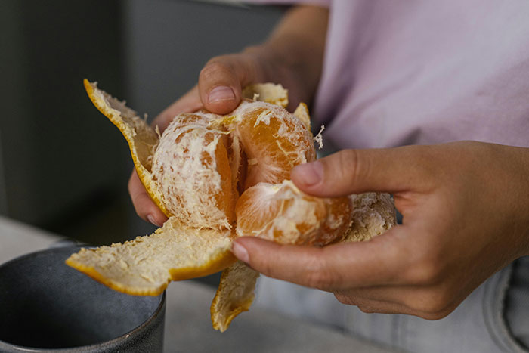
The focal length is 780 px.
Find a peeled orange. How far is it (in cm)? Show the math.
Location: (223, 197)
Endpoints: (66, 261), (386, 195)
Size in the image = √((386 - 66)² + (261 - 195)²) = 327 px
True size ≈ 14.0 cm
Depth = focal length · true size / size in the image = 780 · 14.0 / 327 = 33.4 cm
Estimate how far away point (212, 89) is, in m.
0.371
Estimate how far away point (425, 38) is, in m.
0.447
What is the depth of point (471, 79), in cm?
40.9
